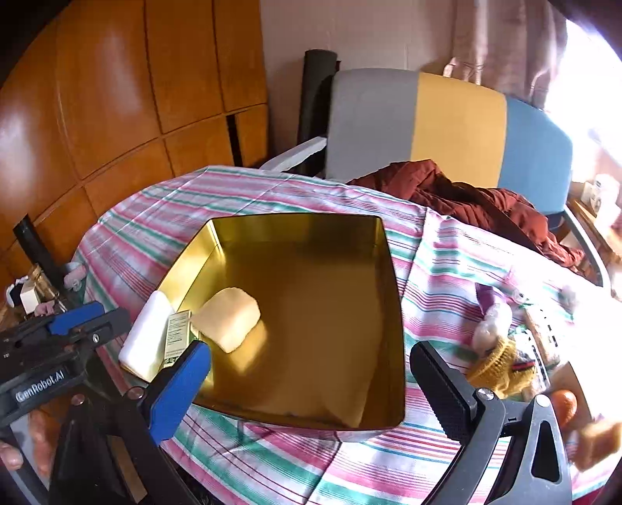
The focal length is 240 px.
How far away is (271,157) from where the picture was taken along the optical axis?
4.450ft

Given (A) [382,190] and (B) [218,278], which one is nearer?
(B) [218,278]

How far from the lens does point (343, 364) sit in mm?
225

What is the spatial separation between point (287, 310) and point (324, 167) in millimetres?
922

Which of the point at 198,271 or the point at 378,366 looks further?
the point at 198,271

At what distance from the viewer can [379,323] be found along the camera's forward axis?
25.5 centimetres

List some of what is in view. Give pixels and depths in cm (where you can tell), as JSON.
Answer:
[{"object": "orange fruit", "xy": [563, 402]}, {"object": "white tube", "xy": [145, 338], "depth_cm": 20.1}, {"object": "chair", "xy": [447, 128], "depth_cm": 66.5}, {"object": "gold tin tray", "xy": [388, 272]}, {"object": "wooden cabinet", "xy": [116, 97]}, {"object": "small green-and-white box", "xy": [177, 334], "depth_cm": 21.7}]

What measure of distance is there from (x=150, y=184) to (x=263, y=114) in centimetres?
79.4

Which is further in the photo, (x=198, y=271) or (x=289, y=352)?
(x=198, y=271)

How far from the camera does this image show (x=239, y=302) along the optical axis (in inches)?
9.50

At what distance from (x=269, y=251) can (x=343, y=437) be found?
27.5cm

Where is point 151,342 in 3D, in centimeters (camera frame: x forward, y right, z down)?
(20.8, -16.9, 7.5)

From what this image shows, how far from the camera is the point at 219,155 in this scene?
1.014 m

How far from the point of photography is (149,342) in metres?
0.205

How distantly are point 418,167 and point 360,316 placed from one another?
465mm

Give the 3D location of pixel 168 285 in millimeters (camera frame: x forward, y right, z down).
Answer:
(265, -179, 17)

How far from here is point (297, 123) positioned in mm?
1175

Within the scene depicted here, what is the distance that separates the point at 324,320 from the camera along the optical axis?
10.41 inches
